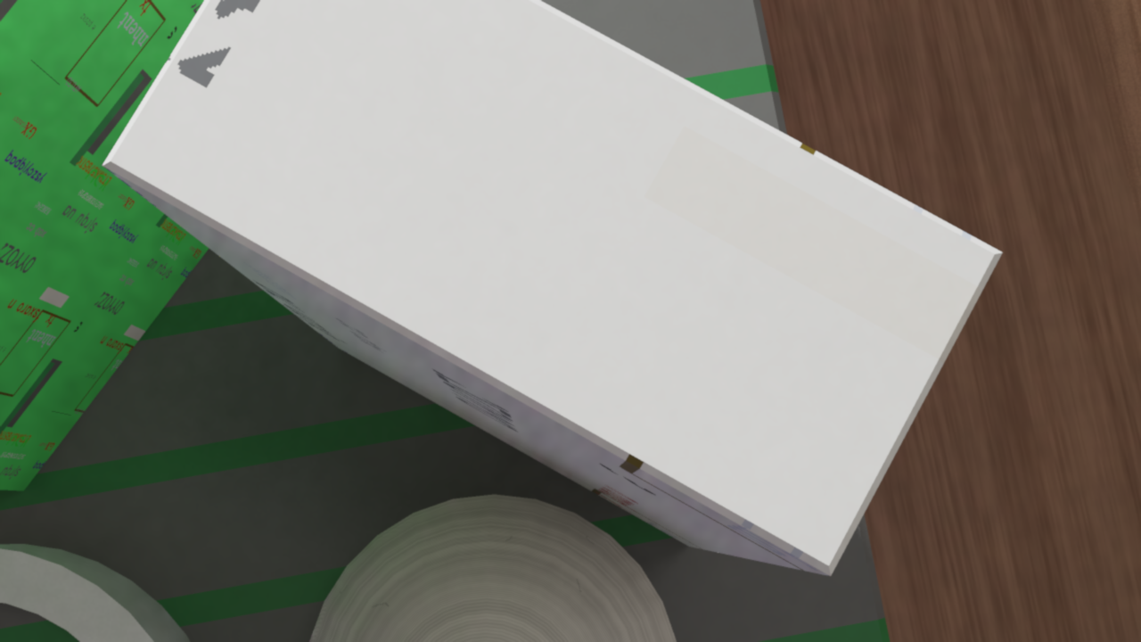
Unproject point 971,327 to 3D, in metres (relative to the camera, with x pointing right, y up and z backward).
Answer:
(0.307, -0.005, -1.137)

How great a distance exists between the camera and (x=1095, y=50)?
1.17 metres

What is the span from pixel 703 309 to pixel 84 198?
0.458 ft

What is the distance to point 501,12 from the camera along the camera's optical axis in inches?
6.30

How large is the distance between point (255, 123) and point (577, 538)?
13.2 cm

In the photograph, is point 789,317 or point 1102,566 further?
point 1102,566

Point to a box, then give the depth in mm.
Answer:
(567, 252), 156 mm

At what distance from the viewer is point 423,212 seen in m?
0.16

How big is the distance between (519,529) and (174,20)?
0.10 metres

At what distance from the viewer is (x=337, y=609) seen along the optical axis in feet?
0.88

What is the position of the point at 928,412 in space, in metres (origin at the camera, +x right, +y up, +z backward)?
(0.272, -0.069, -1.128)

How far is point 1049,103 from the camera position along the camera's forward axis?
1160 millimetres

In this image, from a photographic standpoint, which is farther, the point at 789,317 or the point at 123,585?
the point at 123,585

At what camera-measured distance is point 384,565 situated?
26.6 cm

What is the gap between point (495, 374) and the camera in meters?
0.15

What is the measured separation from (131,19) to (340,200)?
8.9 centimetres

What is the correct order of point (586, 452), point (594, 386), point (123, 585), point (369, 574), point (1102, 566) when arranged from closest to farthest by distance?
point (594, 386) → point (586, 452) → point (369, 574) → point (123, 585) → point (1102, 566)

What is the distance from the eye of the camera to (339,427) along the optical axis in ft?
1.06
